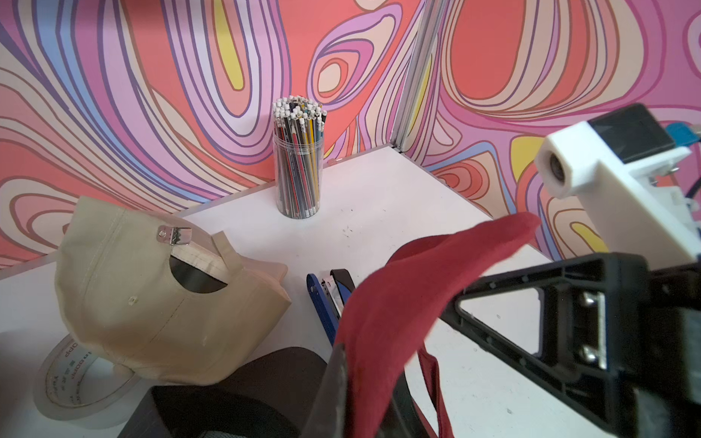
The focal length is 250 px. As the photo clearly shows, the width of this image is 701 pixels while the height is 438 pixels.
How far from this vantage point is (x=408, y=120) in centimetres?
74.8

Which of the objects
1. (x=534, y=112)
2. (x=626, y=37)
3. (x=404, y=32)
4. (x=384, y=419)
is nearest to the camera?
(x=384, y=419)

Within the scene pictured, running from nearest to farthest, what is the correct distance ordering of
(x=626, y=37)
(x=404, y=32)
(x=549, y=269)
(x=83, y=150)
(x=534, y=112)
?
(x=549, y=269) < (x=83, y=150) < (x=626, y=37) < (x=534, y=112) < (x=404, y=32)

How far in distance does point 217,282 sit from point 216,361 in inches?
3.86

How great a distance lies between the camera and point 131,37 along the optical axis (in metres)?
0.32

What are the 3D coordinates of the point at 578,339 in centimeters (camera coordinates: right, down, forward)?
(10.5, 5.2, 11.6)

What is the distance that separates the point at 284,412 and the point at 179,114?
420 mm

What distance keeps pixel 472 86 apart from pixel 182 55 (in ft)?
1.89

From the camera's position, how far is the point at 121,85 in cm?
33.9

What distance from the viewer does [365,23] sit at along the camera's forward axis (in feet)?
1.69

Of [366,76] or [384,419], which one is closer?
[384,419]

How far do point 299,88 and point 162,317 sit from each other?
16.84 inches

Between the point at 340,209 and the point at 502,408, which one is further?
the point at 340,209

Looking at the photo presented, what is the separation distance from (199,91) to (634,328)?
51.9 cm

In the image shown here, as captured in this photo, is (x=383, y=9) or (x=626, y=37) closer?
(x=626, y=37)

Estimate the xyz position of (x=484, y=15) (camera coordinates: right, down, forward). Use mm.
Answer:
(279, -395, 518)

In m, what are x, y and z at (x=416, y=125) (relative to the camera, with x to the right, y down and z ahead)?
(0.194, -0.257, 0.737)

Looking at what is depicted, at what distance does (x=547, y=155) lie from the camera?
0.16 meters

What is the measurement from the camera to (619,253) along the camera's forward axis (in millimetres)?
113

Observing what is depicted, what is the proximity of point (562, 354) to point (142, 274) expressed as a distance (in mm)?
354

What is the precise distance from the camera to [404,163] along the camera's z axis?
0.69 m

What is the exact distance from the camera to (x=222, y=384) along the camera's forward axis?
9.38 inches

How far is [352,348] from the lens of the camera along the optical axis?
8.6cm
